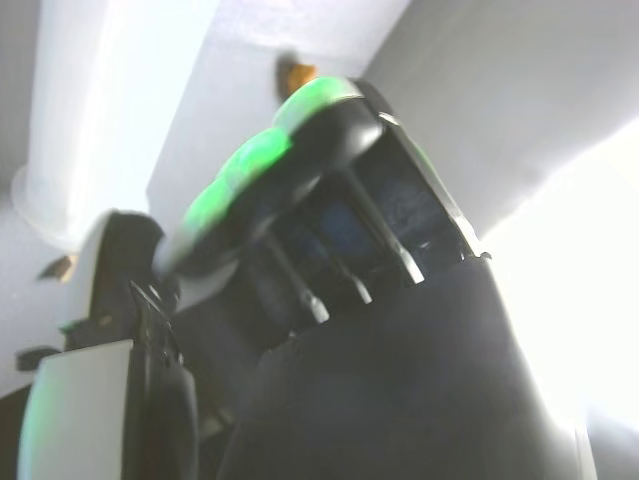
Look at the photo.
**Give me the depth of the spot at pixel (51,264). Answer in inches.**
approx. 11.8 inches

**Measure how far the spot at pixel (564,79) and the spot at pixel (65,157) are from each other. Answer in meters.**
approx. 0.541 meters

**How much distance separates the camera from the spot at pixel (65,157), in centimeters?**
approx. 18.1 centimeters

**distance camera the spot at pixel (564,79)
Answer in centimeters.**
approx. 42.1 centimeters

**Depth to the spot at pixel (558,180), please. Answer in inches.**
approx. 19.1 inches

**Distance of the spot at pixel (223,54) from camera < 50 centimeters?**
yes

